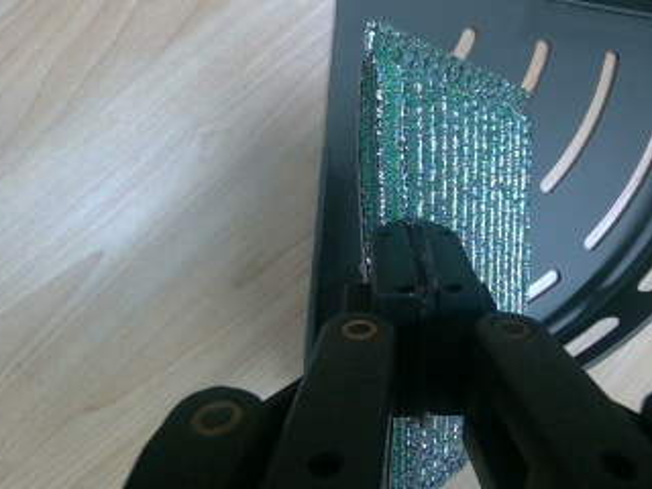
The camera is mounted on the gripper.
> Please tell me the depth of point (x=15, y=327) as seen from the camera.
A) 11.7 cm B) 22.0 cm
B
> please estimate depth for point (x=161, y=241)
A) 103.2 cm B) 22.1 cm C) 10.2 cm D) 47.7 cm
B
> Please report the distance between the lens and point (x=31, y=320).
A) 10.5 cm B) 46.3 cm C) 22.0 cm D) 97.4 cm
C
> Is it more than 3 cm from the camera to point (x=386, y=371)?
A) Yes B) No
A
